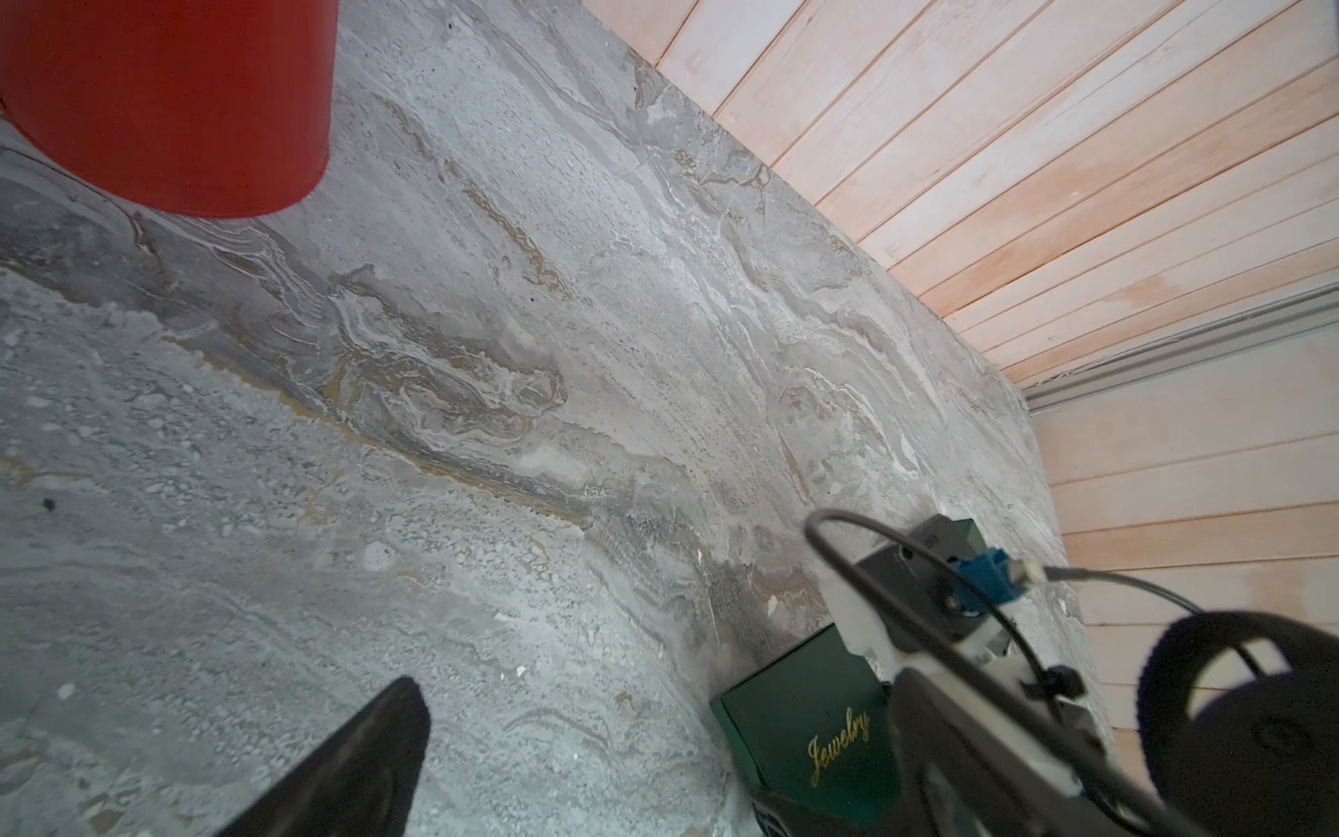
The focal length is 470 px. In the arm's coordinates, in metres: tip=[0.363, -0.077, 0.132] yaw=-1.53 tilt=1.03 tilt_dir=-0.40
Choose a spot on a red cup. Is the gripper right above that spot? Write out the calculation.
Red cup: at (174, 97)
Where the gripper would land: (481, 673)
Error right in the picture ≈ -0.126 m
Error up in the picture ≈ 0.145 m
Picture right, in the arm's axes = (cos(yaw), sin(yaw)) = (cos(-1.53), sin(-1.53)) = (0.041, -0.999)
Picture up, in the arm's axes = (-sin(yaw), cos(yaw)) = (0.999, 0.041)
Move = error right · picture right + error up · picture up = -0.126 · (0.041, -0.999) + 0.145 · (0.999, 0.041) = (0.140, 0.132) m
Target = tip + move = (0.363, -0.077) + (0.140, 0.132) = (0.503, 0.055) m
Distance to move = √(0.140² + 0.132²) = 0.192 m
Lined up (within 0.02 m)? 0.192 ≥ 0.02, so no
